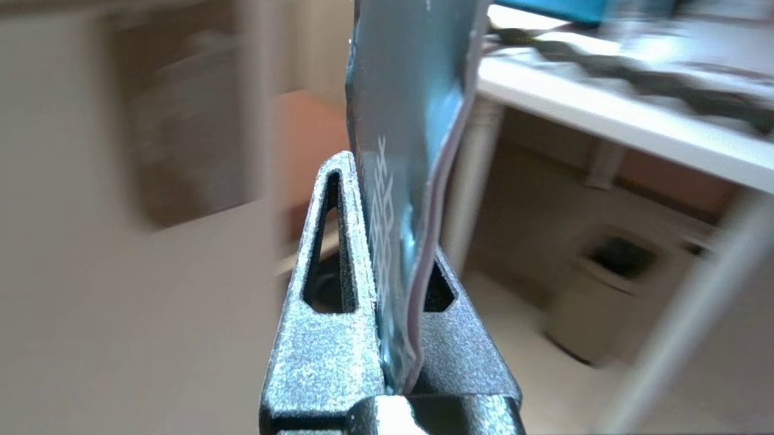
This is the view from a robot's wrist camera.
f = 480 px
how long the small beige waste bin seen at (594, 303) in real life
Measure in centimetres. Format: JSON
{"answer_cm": 34.3}
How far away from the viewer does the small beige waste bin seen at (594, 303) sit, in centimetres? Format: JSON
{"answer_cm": 114.0}
